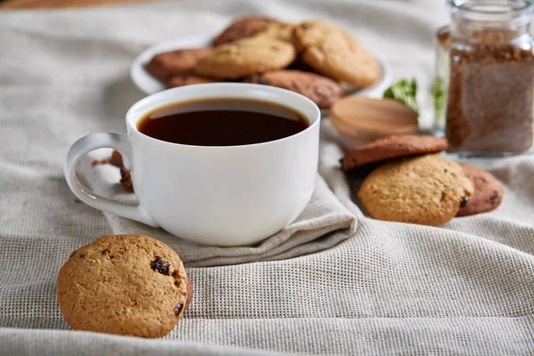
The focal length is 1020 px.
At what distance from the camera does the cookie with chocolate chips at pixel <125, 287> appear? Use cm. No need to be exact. Around 45 cm.
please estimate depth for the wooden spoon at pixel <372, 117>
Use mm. Around 624 mm.
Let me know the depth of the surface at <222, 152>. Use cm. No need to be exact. Around 48 cm.
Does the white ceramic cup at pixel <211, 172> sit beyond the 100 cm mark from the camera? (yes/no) No.
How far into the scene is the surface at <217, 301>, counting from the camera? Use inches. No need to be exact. Around 19 in.
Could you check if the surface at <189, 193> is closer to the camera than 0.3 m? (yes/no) No.
